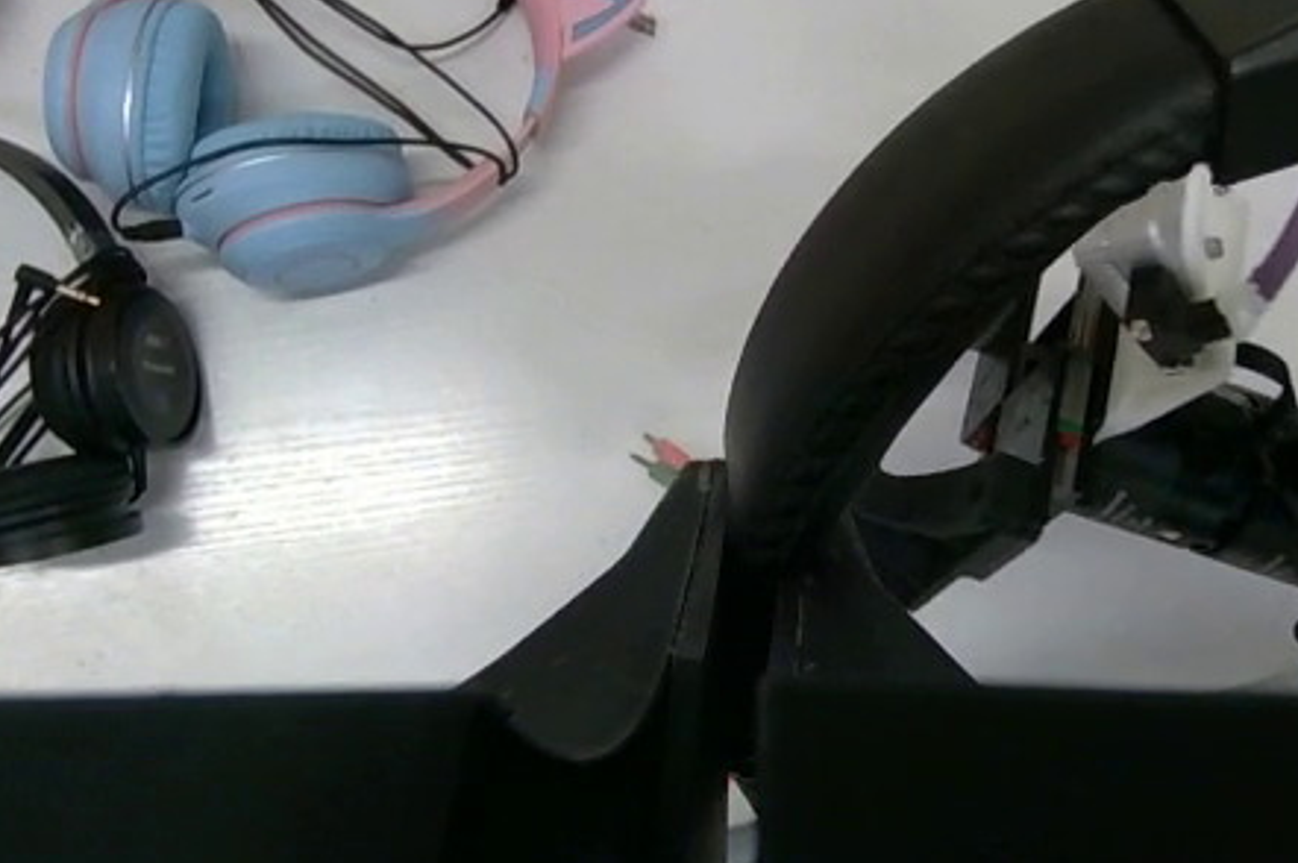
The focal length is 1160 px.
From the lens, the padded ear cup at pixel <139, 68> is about 42.4 centimeters away.
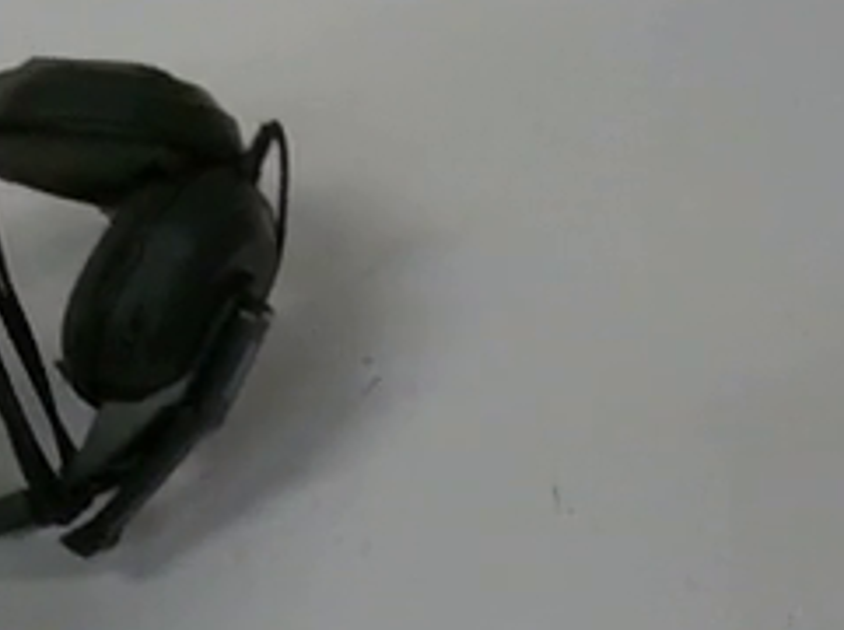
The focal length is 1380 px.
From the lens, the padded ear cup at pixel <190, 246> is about 43.2 centimeters away.
